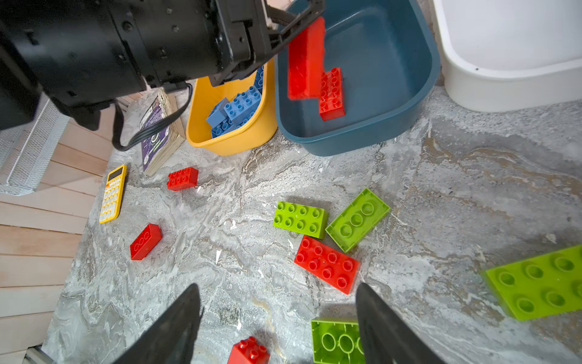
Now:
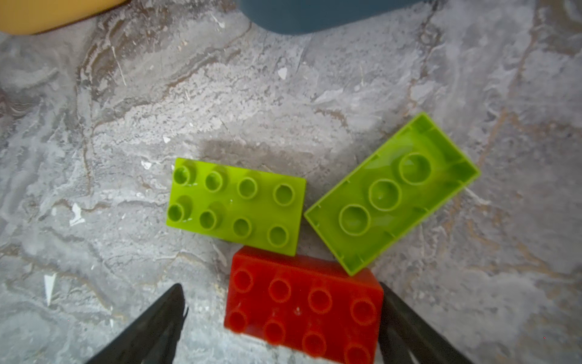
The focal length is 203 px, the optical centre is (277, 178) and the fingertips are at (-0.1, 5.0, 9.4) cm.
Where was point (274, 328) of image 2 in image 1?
[313, 264]
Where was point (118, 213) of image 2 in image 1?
[250, 224]
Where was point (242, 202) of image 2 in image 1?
[300, 216]
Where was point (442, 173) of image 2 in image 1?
[378, 210]
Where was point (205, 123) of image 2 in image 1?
[289, 188]
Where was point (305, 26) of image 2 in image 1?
[329, 153]
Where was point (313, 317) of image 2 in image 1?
[328, 264]
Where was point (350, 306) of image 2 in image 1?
[342, 263]
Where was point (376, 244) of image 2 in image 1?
[354, 240]
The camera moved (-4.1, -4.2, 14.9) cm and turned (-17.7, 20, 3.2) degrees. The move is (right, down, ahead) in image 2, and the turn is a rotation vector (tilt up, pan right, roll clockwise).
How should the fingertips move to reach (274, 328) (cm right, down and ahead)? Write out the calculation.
Match in image 1: (313, 264)
Lens distortion: small
Without the rotation = (313, 264) rotated by (17.7, -20, -3.2) degrees = (244, 196)
Parallax in y = 196 − 328 = -132 px
Pixels from centre = 196 − 178 = 18 px
Depth = (focal length × move down − pixels from centre × move ahead) / parallax = (203 × (-4.2) − 18 × 14.9) / (-132) = (-852.6 − 268.2) / (-132) = -1120.8 / (-132) = 8.5 cm
Right of the camera ≈ -0.1 cm
Down from the camera ≈ 5.9 cm
From the fingertips = (right, down, depth) − fingertips = (-0.1, 5.9, 8.5) − (-0.1, 5.0, 9.4) = (0.0, 0.9, -0.9) cm
Between the fingers? yes
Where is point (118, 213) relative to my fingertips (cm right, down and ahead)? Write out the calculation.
Match in image 1: (250, 224)
Lens distortion: small
Without the rotation = (250, 224) rotated by (17.7, -20, -3.2) degrees = (173, 165)
Parallax in x = 173 − 118 = 55 px
Pixels from centre = 173 − 277 = -104 px
Depth = (focal length × move right − pixels from centre × move ahead) / parallax = (203 × (-4.1) − (-104) × 14.9) / 55 = (-832.3 − (-1549.6)) / 55 = 717.3 / 55 = 13.0 cm
Right of the camera ≈ -10.1 cm
Down from the camera ≈ 2.1 cm
From the fingertips = (right, down, depth) − fingertips = (-10.1, 2.1, 13.0) − (-0.1, 5.0, 9.4) = (-10.0, -2.9, 3.6) cm
Between the fingers? no
